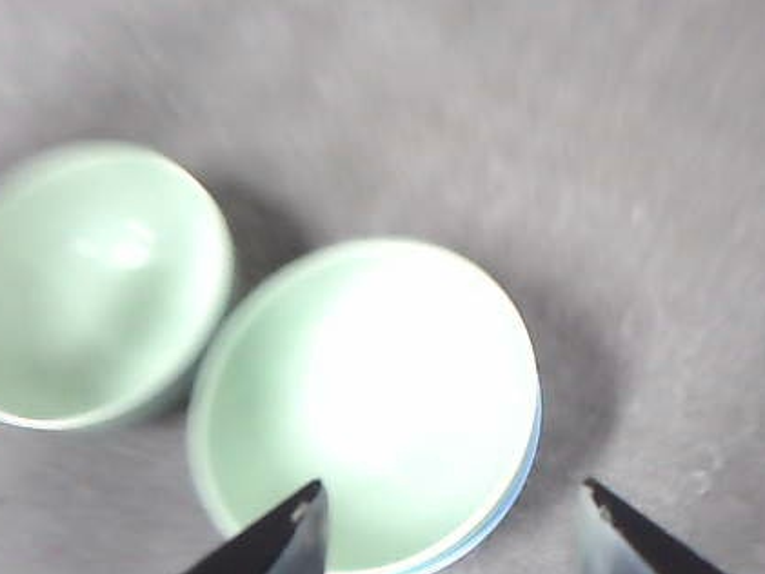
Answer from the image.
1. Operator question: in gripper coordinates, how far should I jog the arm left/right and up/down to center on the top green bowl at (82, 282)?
left: 18.3 centimetres, down: 4.7 centimetres
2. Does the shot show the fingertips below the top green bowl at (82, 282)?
yes
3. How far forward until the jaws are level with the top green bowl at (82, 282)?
~27.5 centimetres
